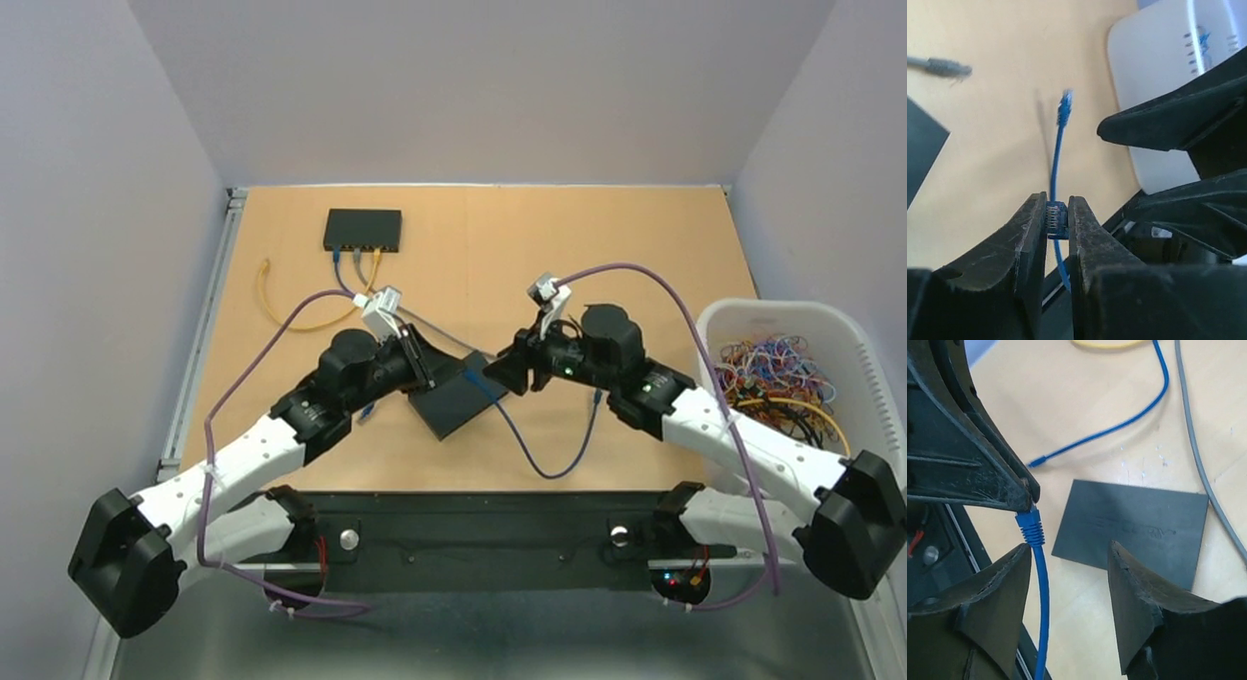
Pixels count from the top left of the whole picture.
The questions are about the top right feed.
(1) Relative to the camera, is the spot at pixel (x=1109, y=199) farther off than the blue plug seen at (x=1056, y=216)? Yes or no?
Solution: Yes.
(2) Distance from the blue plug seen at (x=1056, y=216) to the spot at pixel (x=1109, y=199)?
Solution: I'd say 40.4 centimetres.
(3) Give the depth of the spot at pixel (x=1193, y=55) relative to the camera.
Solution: That's 47.2 centimetres.
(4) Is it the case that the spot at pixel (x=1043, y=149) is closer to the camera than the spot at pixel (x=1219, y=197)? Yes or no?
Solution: No.
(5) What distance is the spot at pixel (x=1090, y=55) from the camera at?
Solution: Looks like 54.0 centimetres.
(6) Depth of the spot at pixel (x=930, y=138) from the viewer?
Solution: Around 29.1 centimetres.
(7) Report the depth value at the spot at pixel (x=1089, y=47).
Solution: Around 54.1 centimetres.
